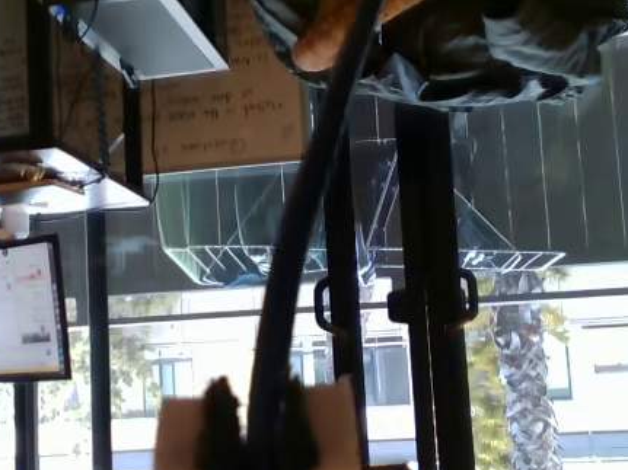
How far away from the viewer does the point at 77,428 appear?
264.9cm

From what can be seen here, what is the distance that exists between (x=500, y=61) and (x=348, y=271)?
760 mm

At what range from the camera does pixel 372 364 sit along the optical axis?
276.7cm

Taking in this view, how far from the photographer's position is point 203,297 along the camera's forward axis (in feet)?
10.069

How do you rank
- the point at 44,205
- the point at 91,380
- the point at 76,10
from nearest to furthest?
the point at 76,10 < the point at 44,205 < the point at 91,380

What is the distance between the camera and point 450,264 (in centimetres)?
249.1

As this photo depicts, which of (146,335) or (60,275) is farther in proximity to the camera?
(146,335)

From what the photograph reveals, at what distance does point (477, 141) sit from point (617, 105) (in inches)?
17.29

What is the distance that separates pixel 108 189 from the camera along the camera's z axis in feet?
6.871

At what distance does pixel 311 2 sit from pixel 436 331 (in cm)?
99.9

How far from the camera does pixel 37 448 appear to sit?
2585mm

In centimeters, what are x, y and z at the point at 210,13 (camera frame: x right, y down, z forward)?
(-25.6, -54.5, 221.6)

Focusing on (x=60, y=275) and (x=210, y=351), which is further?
(x=210, y=351)

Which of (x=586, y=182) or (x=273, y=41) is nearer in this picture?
(x=273, y=41)

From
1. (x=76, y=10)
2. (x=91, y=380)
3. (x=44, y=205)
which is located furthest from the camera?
(x=91, y=380)

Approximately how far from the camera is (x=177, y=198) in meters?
3.086

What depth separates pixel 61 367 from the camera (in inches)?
80.54

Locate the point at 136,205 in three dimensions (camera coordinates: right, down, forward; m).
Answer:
(-0.465, -0.077, 2.302)

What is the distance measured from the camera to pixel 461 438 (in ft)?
8.072

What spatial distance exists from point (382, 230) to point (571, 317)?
27.40 inches

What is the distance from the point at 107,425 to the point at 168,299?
20.23 inches

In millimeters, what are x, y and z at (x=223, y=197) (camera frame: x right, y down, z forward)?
(-319, -134, 3131)

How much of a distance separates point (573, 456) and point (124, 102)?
5.857 ft
